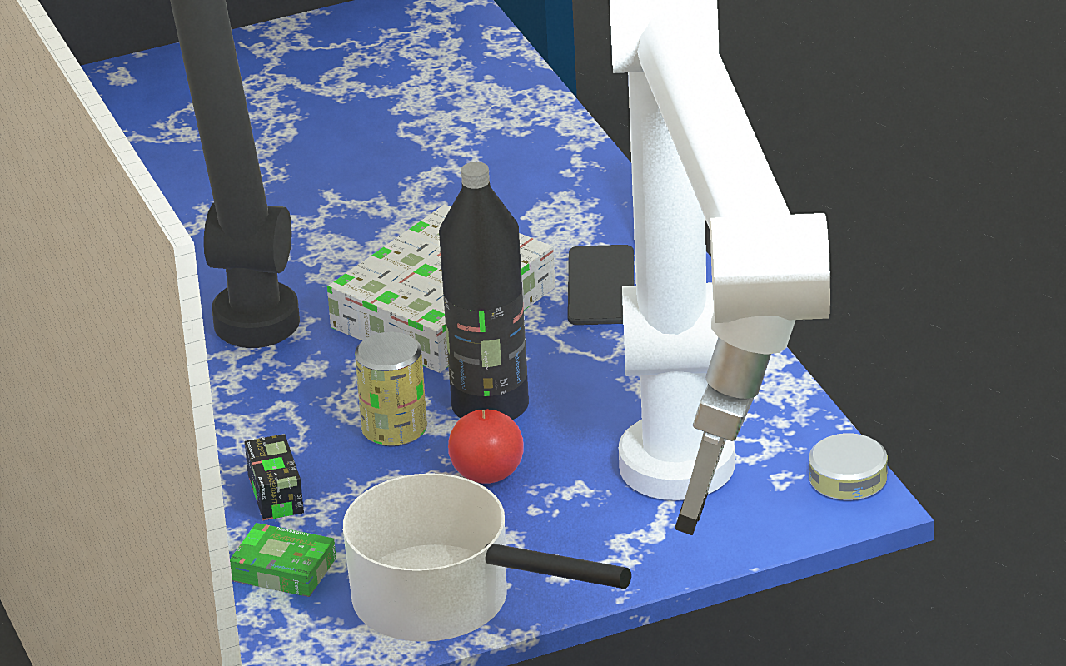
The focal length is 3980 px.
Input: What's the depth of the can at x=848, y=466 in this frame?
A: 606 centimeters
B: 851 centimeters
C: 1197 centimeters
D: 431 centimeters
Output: D
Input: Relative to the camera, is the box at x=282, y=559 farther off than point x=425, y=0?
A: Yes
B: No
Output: B
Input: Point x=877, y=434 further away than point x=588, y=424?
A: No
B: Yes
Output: B
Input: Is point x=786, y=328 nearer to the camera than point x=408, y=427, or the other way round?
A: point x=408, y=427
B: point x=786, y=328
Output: B
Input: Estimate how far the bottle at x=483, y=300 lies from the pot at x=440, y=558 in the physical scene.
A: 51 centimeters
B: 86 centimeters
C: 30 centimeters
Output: C
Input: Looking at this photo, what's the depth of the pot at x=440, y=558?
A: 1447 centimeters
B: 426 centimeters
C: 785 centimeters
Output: B
